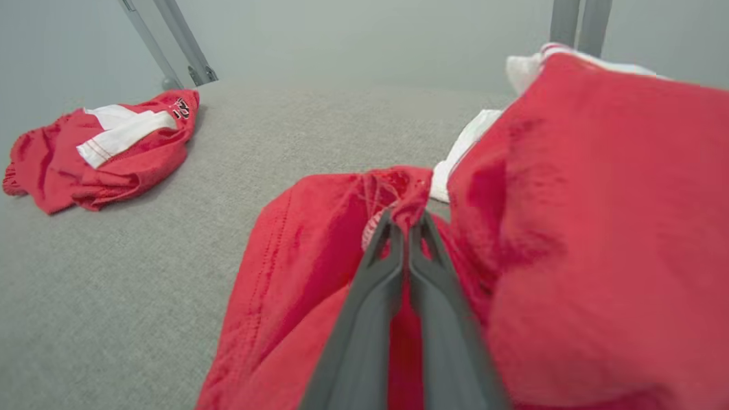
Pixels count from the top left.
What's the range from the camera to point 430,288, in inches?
From the viewpoint of this photo, point 430,288 is 2.9 inches away.
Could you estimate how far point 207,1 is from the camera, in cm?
Point 207,1 appears at a camera distance of 88.6 centimeters.
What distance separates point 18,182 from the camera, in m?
Point 18,182 sits 0.368 meters from the camera.
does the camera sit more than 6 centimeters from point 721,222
yes
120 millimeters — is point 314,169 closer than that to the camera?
no
